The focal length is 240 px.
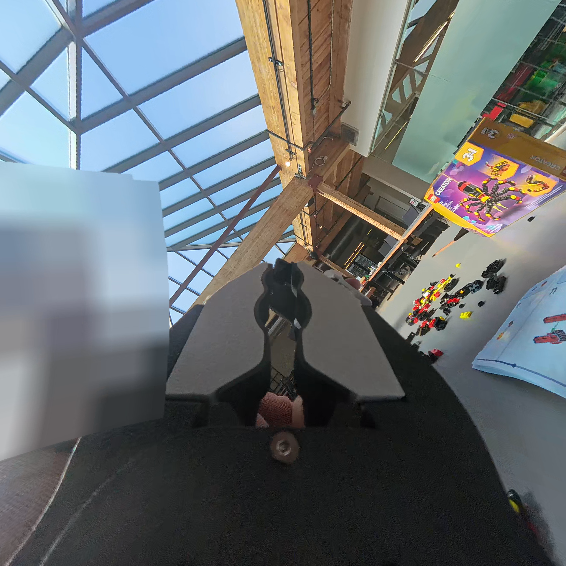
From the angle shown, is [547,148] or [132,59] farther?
[132,59]

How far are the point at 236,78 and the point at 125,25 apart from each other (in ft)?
5.101

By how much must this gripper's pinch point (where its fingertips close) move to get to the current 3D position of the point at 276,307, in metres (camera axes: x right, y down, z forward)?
(-0.009, 0.046, 0.197)

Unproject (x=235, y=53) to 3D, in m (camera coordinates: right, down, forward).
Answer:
(-0.712, -3.415, 3.529)

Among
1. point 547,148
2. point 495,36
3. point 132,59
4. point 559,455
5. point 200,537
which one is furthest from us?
point 132,59

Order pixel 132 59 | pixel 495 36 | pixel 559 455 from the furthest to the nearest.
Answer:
pixel 132 59, pixel 495 36, pixel 559 455

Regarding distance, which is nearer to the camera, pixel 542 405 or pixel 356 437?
pixel 356 437

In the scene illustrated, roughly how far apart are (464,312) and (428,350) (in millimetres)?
77

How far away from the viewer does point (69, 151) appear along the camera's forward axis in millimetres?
3571

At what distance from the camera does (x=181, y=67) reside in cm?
345.9

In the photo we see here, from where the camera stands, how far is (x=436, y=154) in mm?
4401

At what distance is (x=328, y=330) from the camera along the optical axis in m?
0.083

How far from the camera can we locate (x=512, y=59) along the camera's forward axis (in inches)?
112.21

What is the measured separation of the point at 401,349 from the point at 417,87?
5.253 metres

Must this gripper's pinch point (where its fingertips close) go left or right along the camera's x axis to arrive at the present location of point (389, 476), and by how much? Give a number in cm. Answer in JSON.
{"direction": "right", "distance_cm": 2.1}

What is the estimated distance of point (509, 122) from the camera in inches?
134.56

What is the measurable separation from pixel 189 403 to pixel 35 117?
191.66 inches

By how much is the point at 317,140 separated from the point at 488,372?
18.293ft

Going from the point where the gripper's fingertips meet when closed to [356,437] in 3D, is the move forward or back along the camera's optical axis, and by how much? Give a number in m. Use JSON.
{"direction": "back", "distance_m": 0.092}

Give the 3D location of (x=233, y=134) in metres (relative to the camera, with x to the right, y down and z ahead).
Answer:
(-0.998, -2.965, 4.743)

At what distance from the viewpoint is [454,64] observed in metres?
3.215

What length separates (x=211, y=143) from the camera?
15.379 ft

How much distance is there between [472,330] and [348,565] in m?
0.345

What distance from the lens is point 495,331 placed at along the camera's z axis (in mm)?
255

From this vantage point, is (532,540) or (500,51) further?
(500,51)

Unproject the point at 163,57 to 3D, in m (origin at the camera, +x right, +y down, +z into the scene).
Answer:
(-1.646, -3.108, 3.271)

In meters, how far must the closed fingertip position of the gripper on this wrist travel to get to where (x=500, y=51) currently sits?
4.666
